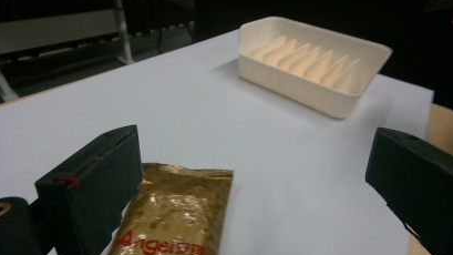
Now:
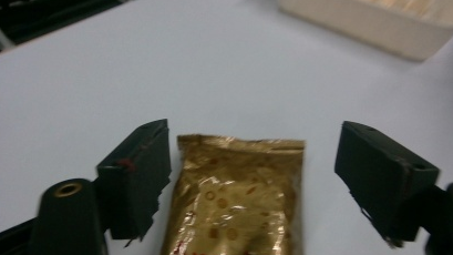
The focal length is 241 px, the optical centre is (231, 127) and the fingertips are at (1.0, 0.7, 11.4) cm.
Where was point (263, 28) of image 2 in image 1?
[224, 90]
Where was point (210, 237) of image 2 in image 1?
[150, 228]
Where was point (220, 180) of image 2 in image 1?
[165, 192]
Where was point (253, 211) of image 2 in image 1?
[184, 212]
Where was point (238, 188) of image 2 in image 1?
[177, 198]
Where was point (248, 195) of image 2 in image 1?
[183, 203]
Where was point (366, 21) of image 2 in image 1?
[299, 89]
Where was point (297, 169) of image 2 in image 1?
[226, 190]
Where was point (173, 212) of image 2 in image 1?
[128, 212]
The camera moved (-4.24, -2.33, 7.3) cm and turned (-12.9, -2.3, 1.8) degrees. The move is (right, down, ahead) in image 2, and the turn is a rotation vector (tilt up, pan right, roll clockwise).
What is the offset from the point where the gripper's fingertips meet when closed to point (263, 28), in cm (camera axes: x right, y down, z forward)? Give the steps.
Match in image 1: (224, 90)
Lens distortion: small
Without the rotation = (224, 90) rotated by (12.9, 2.3, -1.8) degrees = (231, 32)
Disparity in x = 231 - 263 = -32 px
Pixels from centre = 231 - 231 = 0 px
Depth = (focal length * move right - pixels from centre * move ahead) / disparity = (241 * (-4.24) - 0 * 7.3) / (-32) = (-1021.84 - 0) / (-32) = -1021.84 / (-32) = 31.9 cm
Right of the camera = (x - centre x) * depth / focal length = (263 - 231) * 31.9 / 241 = 4.2 cm
Down from the camera = (y - centre y) * depth / focal length = (28 - 127) * 31.9 / 241 = -13.1 cm
Offset = (right, down, depth) - fingertips = (4.2, -13.1, 31.9) - (1.0, 0.7, 11.4) = (3.2, -13.8, 20.5) cm
Would the fingertips close on that exact spot? no
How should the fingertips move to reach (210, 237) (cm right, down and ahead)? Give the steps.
Match in image 1: (150, 228)
Lens distortion: small
Without the rotation = (150, 228) rotated by (12.9, 2.3, -1.8) degrees = (168, 170)
Disparity in y = 170 - 237 = -67 px
Pixels from centre = 170 - 127 = 43 px
Depth = (focal length * move down - pixels from centre * move ahead) / disparity = (241 * (-2.33) - 43 * 7.3) / (-67) = (-561.53 - 313.9) / (-67) = -875.43 / (-67) = 13.1 cm
Right of the camera = (x - centre x) * depth / focal length = (210 - 231) * 13.1 / 241 = -1.1 cm
Down from the camera = (y - centre y) * depth / focal length = (237 - 127) * 13.1 / 241 = 6.0 cm
Offset = (right, down, depth) - fingertips = (-1.1, 6.0, 13.1) - (1.0, 0.7, 11.4) = (-2.1, 5.3, 1.7) cm
Would the fingertips close on that exact spot? no
